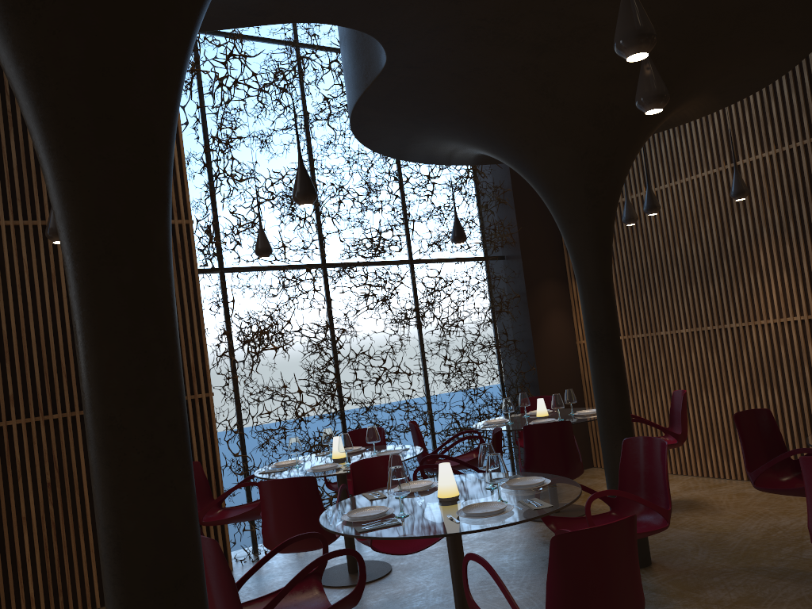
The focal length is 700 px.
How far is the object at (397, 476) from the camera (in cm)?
481.2
